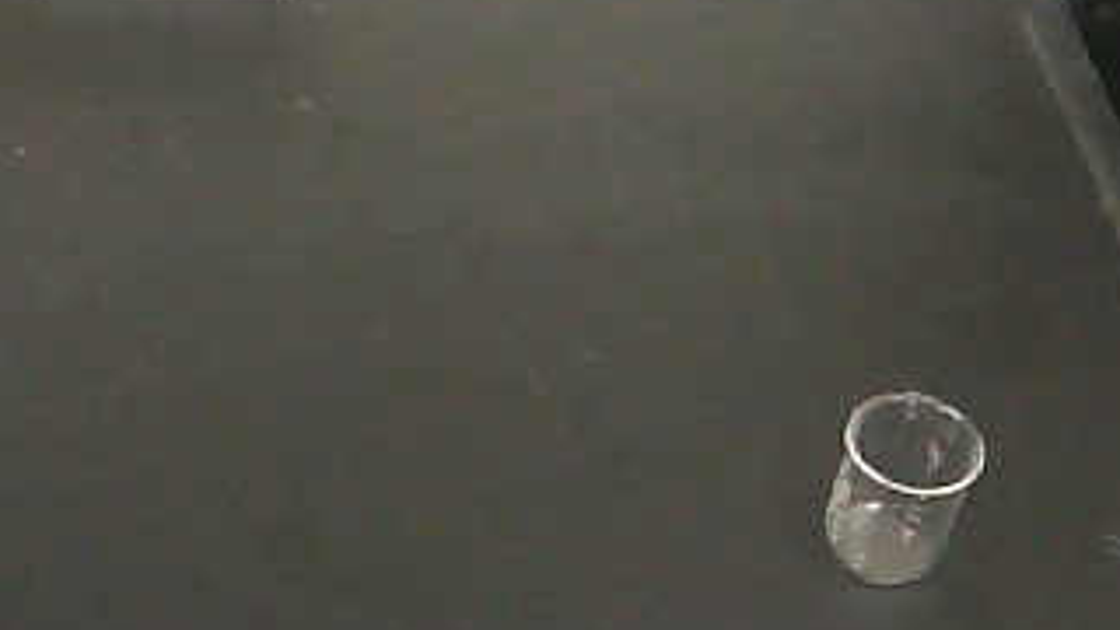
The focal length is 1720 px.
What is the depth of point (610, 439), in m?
0.690
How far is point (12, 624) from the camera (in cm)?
63.1
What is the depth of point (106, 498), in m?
0.667
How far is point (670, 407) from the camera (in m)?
0.703
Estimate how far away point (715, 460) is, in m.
0.678
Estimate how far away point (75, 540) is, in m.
0.658
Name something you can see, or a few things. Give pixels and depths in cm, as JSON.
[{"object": "small clear glass beaker", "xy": [904, 470], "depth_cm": 63.4}]
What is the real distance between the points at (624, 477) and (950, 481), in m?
0.124
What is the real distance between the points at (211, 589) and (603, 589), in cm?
14.7
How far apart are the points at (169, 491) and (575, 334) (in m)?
0.186
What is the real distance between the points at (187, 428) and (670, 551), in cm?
19.9
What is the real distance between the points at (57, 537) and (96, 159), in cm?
22.7
